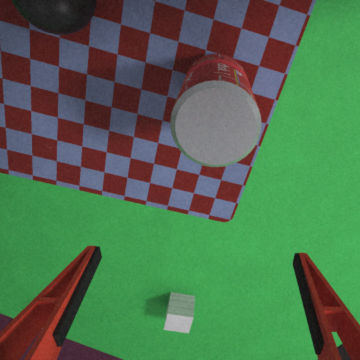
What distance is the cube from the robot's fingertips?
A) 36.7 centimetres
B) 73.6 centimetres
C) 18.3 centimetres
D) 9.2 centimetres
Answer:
A
